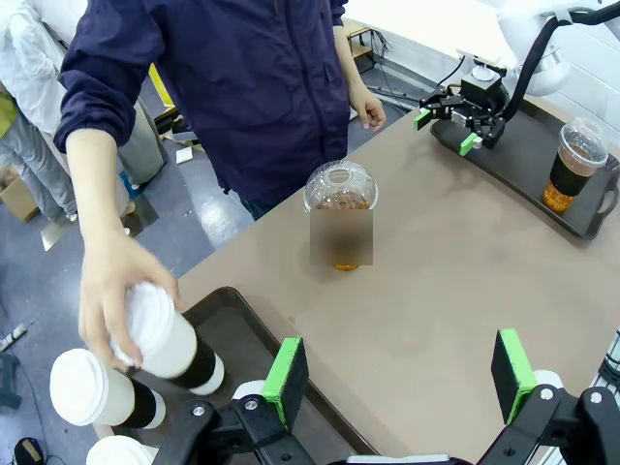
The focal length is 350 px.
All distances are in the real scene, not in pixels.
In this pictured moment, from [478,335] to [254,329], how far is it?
1.060 feet

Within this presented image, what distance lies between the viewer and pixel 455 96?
21.48 inches

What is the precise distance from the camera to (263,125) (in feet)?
1.946

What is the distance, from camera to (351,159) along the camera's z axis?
2.183ft

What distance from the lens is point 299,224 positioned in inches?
23.46

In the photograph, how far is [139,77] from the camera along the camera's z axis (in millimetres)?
444

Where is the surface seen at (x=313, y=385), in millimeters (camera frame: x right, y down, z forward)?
(5, 196, 440)

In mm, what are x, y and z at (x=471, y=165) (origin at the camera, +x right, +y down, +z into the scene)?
(311, -140, 620)

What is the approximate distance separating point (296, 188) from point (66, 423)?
158.7 cm

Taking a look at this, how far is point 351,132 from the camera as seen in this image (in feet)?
6.906

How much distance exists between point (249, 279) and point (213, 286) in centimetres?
6.1

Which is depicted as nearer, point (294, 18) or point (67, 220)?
point (294, 18)

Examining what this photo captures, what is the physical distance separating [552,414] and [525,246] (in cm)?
53.1

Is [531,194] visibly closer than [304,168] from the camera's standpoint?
Yes

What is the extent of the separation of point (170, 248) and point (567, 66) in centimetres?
175.7

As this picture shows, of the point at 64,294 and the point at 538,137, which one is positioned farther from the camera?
the point at 64,294

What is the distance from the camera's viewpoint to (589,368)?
1.241 feet

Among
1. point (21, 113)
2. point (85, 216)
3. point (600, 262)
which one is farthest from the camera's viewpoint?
point (21, 113)

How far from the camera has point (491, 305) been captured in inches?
18.37

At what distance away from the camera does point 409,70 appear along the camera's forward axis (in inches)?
89.07

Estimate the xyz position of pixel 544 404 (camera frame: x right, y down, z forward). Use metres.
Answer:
(0.062, 0.044, 0.071)

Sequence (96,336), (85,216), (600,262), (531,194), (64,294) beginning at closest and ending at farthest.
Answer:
(96,336) → (85,216) → (600,262) → (531,194) → (64,294)

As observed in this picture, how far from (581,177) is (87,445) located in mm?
1918
